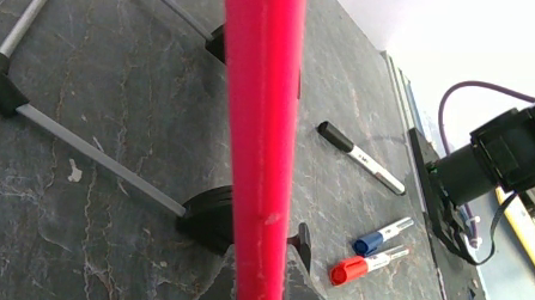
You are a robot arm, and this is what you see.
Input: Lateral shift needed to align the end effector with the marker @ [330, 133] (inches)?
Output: 2.3 in right
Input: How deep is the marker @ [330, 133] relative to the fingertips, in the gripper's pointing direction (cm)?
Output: 23.7 cm
